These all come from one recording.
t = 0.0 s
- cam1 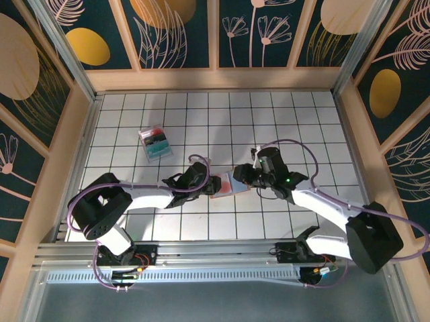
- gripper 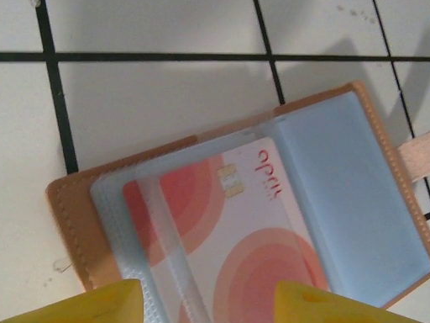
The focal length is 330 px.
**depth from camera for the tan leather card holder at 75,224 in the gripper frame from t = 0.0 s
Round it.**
~10 centimetres

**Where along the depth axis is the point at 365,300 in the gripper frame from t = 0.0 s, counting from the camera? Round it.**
~15 centimetres

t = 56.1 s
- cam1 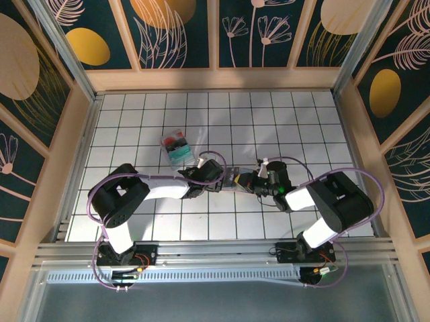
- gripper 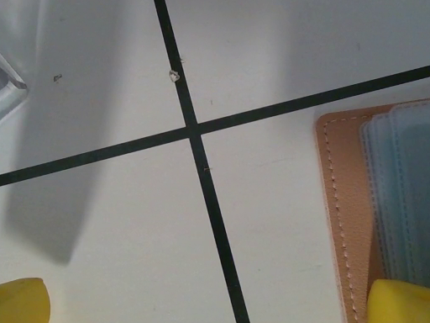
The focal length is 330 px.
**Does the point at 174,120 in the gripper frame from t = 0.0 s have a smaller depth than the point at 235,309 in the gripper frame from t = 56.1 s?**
no

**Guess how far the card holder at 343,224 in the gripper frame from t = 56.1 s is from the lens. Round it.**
~10 centimetres

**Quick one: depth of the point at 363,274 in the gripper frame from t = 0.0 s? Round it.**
~15 centimetres

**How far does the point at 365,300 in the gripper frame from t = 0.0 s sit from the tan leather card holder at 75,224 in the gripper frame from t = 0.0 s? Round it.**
~13 centimetres

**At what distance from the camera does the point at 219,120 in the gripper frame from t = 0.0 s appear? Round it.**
~14 centimetres

